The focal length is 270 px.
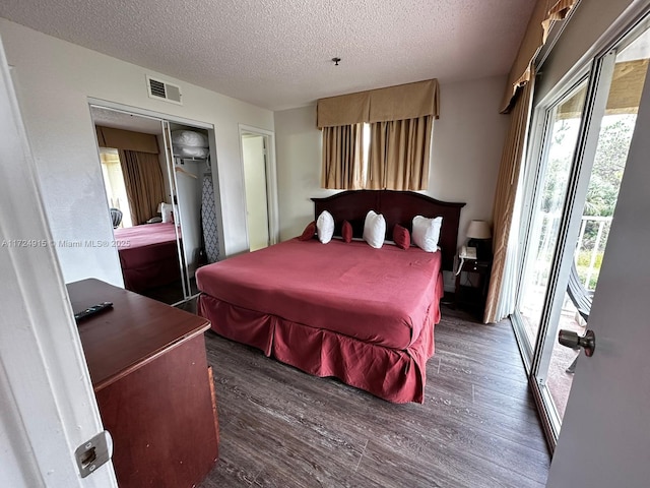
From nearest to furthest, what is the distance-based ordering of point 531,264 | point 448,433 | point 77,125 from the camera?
point 448,433 → point 77,125 → point 531,264

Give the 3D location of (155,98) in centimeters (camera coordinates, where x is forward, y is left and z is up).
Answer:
(271, 169, 146)

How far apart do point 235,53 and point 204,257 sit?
7.96 feet

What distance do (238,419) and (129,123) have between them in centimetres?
283

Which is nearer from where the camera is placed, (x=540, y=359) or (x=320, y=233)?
(x=540, y=359)

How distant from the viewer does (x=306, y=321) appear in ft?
6.44

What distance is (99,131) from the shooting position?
2404 mm

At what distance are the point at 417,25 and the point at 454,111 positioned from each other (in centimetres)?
138

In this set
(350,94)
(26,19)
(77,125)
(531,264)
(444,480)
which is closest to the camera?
(444,480)

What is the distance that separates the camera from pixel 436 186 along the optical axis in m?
3.30

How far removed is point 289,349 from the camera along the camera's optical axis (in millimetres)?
2068

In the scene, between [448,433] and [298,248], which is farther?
[298,248]

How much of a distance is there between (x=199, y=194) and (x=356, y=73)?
237cm

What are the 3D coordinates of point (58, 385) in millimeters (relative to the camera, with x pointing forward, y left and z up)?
(407, 400, -213)

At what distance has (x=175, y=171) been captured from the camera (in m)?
3.05

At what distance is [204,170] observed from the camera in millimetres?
3516

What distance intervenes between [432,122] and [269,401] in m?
3.21

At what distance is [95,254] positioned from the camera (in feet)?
7.82

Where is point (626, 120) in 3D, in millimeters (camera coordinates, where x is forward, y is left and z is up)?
(1403, -1560, 639)

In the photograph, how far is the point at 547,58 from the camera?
84.5 inches

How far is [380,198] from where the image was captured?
3.54m

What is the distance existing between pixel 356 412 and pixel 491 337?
1.53m

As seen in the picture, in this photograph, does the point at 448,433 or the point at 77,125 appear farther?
the point at 77,125
